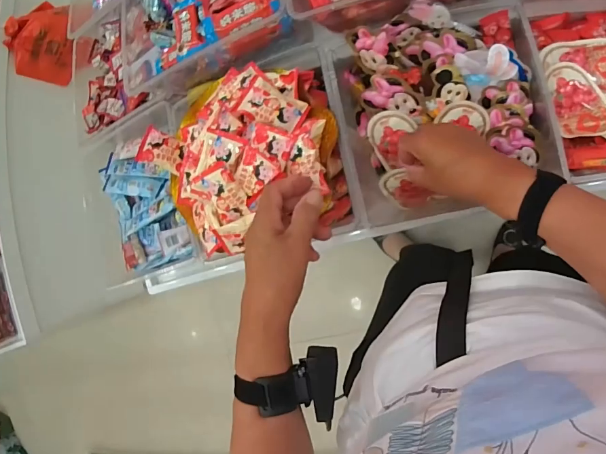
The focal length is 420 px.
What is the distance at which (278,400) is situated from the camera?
34.9cm

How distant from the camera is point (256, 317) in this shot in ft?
1.173

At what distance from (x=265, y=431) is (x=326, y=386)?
0.074 m

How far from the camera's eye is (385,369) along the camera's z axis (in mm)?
345

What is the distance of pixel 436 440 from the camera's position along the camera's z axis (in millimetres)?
185

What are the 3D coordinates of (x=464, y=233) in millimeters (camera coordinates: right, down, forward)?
(591, 17, 1457)

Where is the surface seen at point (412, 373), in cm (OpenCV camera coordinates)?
(8.8, 12.0, 32.0)

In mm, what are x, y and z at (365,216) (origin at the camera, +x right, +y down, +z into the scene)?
(75, -13, 502)

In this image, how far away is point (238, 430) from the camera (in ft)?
1.130

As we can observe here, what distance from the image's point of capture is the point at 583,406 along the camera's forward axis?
14.9cm

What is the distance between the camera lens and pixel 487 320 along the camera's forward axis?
30.7 centimetres

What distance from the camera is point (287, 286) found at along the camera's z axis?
36.8 cm

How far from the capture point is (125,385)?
6.867 feet
